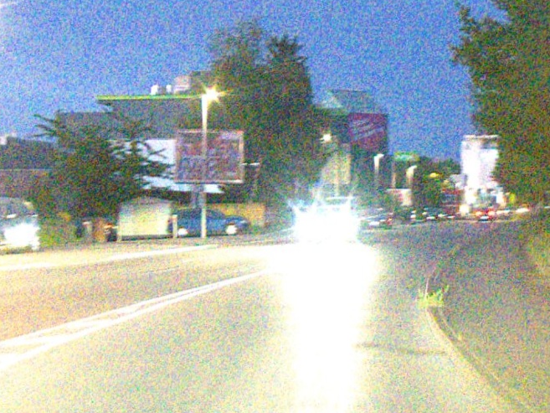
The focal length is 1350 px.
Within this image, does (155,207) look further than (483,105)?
Yes

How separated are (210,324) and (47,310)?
308cm

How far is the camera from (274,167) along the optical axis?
248ft

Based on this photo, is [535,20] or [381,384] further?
[535,20]

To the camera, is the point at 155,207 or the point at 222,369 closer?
the point at 222,369

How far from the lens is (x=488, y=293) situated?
20459mm

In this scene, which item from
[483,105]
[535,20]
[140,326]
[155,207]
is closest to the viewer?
[140,326]

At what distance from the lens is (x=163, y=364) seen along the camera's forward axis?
40.5 ft

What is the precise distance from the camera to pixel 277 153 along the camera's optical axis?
241 ft

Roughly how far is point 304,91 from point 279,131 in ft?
11.1

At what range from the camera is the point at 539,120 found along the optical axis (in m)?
35.9

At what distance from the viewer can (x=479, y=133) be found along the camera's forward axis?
159ft

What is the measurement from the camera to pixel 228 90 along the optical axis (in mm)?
73972

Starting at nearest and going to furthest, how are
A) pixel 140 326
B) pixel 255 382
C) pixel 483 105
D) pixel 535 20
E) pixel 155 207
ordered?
pixel 255 382 → pixel 140 326 → pixel 535 20 → pixel 483 105 → pixel 155 207

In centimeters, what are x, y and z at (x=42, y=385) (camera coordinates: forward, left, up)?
(1082, 188, -138)

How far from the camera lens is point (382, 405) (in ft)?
33.6

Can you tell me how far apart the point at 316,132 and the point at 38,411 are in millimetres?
71307

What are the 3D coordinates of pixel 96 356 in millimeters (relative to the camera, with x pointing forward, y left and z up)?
(12779, 1696, -1361)

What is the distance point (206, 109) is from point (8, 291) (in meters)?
51.5

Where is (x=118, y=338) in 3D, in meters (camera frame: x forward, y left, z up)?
(14.59, 1.70, -1.36)

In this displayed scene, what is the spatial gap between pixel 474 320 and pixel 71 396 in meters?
6.93

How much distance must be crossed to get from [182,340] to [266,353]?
1409 mm

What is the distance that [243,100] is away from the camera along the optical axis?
7242 cm
